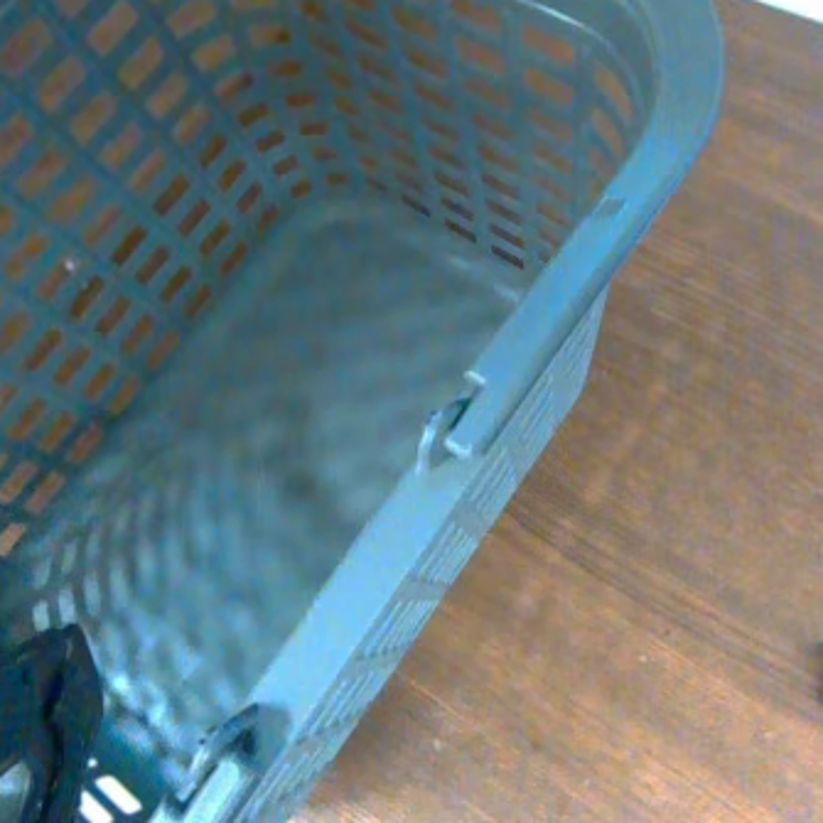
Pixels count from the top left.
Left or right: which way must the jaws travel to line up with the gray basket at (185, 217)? left
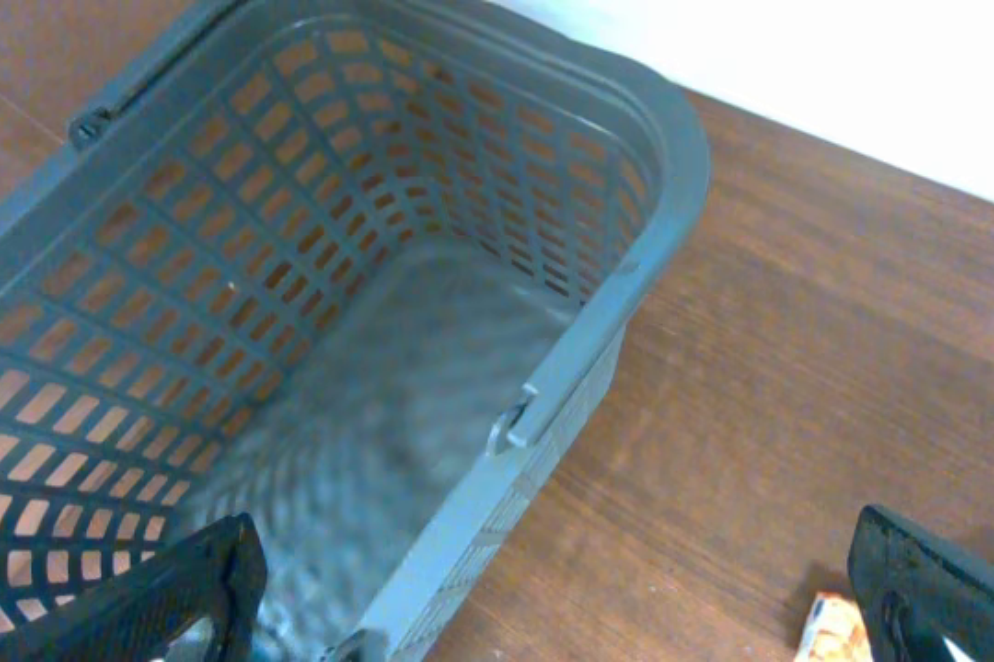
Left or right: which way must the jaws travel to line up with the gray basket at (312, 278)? left
